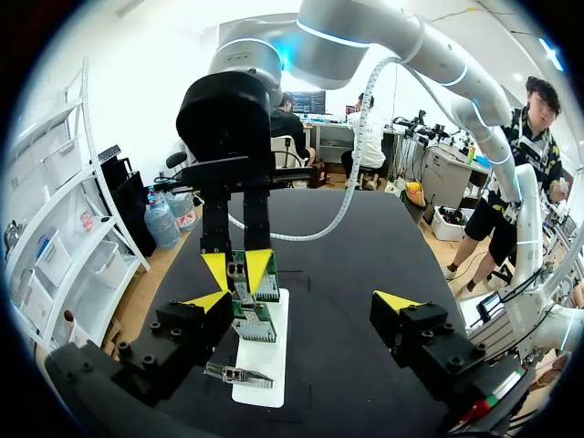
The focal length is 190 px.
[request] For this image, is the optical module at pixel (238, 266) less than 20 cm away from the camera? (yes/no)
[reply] yes
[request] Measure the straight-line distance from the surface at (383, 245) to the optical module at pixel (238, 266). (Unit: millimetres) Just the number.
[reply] 411
